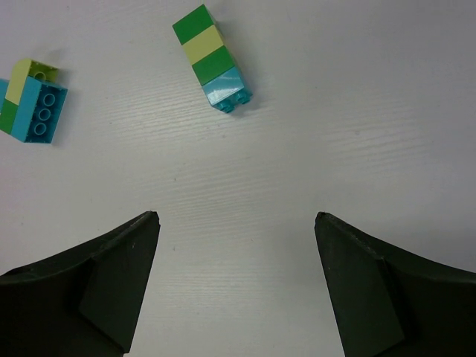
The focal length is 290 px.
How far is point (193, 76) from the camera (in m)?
0.27
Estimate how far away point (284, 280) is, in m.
0.26
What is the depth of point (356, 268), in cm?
9.7
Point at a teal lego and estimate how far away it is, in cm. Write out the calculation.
Pixel: (42, 100)
Edge pixels: (29, 142), (47, 82)
Span in the image = √((47 − 29)² + (142 − 82)²) = 63 px
Physical span ≈ 6.4 cm
Depth = focal length × physical span ÷ span in the image = 290 × 6.4 ÷ 63 = 29.5 cm
